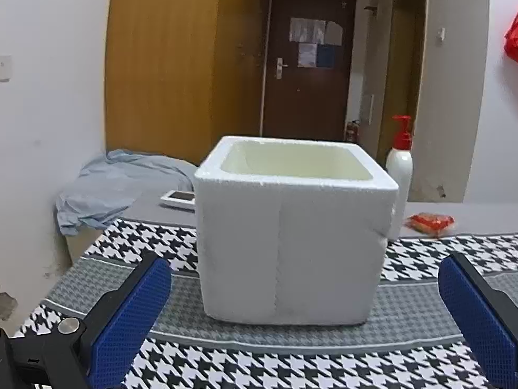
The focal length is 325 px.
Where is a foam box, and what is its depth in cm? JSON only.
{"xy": [291, 232], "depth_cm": 27.0}
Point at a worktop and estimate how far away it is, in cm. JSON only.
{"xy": [301, 379], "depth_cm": 24.2}
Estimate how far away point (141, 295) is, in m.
0.085
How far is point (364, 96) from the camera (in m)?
3.822
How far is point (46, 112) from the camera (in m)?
0.951
